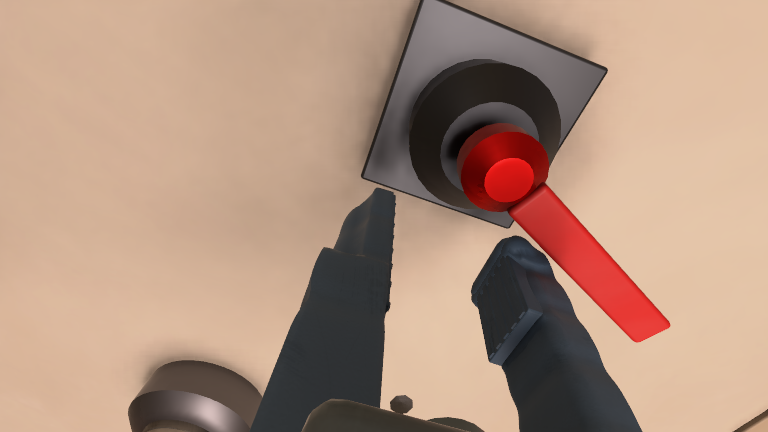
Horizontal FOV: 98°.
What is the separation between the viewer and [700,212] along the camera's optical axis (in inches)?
8.37

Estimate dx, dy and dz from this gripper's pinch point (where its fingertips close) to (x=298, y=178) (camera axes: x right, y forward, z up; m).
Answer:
(-0.056, 0.067, 0.028)

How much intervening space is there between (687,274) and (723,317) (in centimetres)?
5.7

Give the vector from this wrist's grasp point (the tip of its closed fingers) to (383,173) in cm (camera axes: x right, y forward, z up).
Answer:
(-0.1, 3.7, 2.7)

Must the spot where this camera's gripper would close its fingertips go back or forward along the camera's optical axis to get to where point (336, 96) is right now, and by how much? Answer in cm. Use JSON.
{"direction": "forward", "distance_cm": 4.2}

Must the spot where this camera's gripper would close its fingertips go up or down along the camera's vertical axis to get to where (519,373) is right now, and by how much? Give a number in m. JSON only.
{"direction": "down", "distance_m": 0.047}

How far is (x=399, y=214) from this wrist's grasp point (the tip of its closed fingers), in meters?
0.076

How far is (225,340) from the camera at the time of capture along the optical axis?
0.297 meters

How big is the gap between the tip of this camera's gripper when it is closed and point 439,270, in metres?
0.110

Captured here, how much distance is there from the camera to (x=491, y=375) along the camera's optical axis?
0.976ft

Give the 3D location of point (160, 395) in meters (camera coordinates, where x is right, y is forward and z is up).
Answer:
(-0.190, 0.286, -0.153)

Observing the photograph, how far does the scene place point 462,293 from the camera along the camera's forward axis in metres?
0.255

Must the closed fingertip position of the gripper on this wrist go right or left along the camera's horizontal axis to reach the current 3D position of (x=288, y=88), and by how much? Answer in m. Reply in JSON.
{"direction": "left", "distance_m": 0.056}

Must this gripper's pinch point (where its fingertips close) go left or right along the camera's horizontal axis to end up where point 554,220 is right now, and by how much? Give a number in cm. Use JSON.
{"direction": "right", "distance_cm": 5.9}

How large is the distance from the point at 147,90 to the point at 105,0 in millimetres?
45

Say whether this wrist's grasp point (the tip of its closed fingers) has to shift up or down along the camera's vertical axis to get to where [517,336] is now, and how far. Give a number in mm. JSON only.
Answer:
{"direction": "down", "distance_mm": 37}

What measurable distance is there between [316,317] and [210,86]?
7.00 inches

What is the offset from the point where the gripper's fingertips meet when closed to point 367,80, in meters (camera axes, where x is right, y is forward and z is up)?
(-0.010, 0.036, 0.079)

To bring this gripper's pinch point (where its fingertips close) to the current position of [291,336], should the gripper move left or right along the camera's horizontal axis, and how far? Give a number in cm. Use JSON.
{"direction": "left", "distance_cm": 1.9}

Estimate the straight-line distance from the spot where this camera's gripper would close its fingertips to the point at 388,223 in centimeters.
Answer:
3.3
